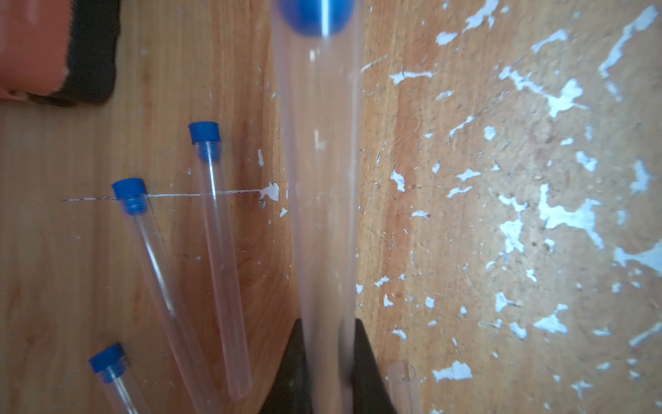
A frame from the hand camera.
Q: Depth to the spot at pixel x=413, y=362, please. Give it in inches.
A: ~5.1 inches.
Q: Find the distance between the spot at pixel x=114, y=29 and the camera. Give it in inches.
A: ~6.2 inches.
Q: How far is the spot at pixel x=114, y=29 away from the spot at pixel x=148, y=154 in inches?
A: ~3.2 inches.
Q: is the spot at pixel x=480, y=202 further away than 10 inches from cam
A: No.
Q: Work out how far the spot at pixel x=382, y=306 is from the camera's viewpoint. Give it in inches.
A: ~5.2 inches.
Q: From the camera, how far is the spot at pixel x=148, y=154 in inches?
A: ~6.3 inches.
